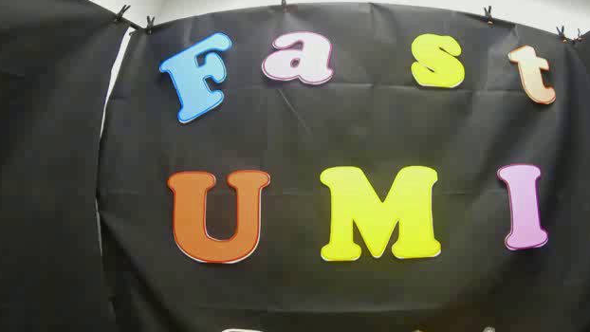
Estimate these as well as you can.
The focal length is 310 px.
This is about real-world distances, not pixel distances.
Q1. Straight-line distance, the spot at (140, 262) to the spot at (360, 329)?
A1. Approximately 68.9 centimeters.

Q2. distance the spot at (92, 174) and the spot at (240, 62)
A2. Approximately 62.0 centimeters.

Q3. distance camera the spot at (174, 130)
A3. Approximately 89.7 centimeters.

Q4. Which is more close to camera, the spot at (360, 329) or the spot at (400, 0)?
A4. The spot at (360, 329).

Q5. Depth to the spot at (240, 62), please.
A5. Approximately 93.0 centimeters.

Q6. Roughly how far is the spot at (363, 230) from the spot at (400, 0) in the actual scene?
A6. Approximately 97.7 centimeters.

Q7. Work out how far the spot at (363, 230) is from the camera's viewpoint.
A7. Approximately 77.2 centimeters.

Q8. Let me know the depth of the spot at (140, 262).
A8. Approximately 80.6 centimeters.

